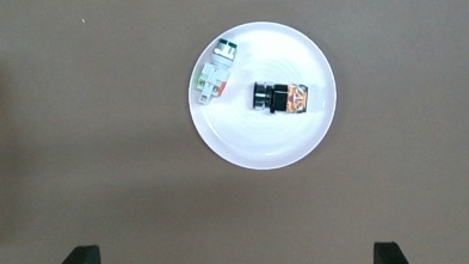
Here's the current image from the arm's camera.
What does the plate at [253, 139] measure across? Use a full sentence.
The plate at [253, 139] measures 18.4 centimeters across.
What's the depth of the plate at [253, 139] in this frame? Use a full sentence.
In this image, the depth of the plate at [253, 139] is roughly 59.5 centimeters.
